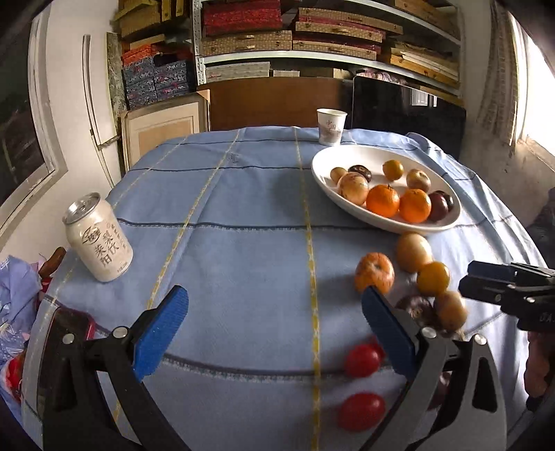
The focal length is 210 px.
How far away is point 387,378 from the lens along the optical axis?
122mm

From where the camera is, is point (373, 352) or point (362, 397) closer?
point (362, 397)

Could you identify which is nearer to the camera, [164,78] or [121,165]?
[164,78]

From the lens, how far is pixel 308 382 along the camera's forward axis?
5.07 inches

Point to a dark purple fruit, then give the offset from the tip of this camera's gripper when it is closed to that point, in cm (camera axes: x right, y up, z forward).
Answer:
[416,308], offset (12.6, -3.6, 1.8)

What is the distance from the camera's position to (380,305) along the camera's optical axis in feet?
0.288

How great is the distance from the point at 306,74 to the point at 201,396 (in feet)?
4.987

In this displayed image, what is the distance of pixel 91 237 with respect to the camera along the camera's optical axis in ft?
0.507

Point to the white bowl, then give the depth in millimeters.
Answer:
(347, 152), 377 millimeters

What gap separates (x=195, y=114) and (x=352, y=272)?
128.5 centimetres

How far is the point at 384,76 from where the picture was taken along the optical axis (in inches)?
39.80

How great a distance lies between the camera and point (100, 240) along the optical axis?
0.538 feet

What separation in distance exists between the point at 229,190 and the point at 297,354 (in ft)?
0.840

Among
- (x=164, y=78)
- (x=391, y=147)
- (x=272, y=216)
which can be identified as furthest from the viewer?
(x=164, y=78)

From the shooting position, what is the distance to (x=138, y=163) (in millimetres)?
427

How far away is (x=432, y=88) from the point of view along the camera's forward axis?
38.89 inches

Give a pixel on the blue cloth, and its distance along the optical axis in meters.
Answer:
[225,263], 0.220 meters

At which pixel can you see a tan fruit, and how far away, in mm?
(413, 251), 189 mm

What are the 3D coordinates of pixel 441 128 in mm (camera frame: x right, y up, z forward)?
(1187, 711, 1039)

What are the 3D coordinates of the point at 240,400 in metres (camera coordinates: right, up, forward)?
(-0.025, -0.126, 0.118)

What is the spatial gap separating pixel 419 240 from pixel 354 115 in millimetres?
1176
